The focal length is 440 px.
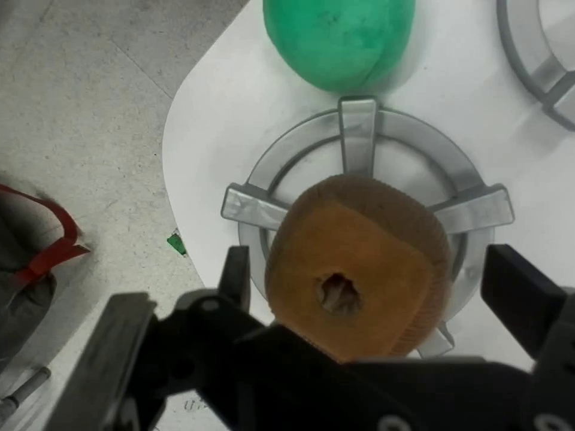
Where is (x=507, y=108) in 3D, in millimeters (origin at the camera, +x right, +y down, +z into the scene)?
(104, -51, 207)

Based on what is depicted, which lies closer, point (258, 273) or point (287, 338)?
point (287, 338)

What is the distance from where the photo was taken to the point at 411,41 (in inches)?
8.21

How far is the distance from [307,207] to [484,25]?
12.1 centimetres

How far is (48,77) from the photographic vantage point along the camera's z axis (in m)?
0.77

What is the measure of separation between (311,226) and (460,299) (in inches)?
4.26

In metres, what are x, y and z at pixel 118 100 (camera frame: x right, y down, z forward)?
(-0.285, -0.195, 0.746)

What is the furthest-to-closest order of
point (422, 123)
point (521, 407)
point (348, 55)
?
point (422, 123) → point (348, 55) → point (521, 407)

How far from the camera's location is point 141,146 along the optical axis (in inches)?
29.78

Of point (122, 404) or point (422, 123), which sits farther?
point (422, 123)

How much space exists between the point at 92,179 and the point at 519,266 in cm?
78.5

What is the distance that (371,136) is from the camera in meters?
0.20

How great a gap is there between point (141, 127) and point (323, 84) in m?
0.63

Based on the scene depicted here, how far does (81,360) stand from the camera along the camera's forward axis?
0.308 feet

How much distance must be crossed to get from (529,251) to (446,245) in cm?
8.2

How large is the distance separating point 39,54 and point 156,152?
264 mm

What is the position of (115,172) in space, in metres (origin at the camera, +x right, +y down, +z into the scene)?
(-0.303, -0.076, 0.780)

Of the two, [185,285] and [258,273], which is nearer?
[258,273]

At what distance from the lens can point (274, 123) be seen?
23.2cm

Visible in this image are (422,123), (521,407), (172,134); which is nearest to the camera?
(521,407)

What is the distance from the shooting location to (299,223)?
171 millimetres

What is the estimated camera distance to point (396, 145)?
0.713ft

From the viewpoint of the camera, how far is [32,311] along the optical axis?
2.253 feet
